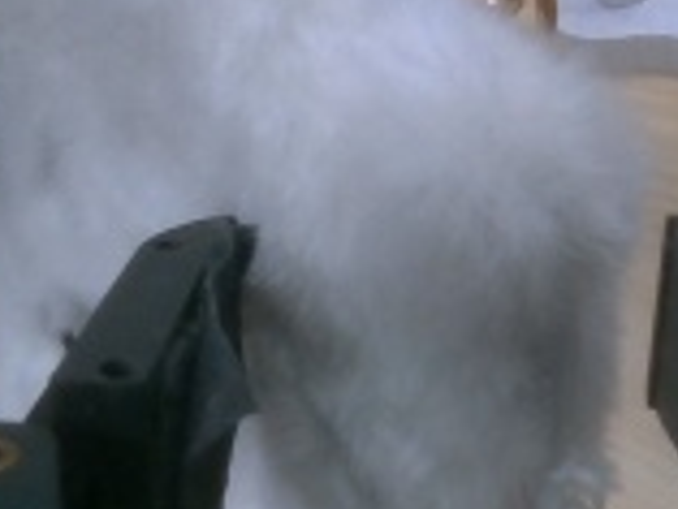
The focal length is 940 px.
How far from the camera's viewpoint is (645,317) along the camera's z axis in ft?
0.826

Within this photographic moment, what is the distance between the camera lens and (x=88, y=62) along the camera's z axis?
0.134 m

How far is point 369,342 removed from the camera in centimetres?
9.6

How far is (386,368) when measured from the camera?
9.7 cm

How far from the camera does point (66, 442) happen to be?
6.7 cm

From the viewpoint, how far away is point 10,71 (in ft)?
0.460
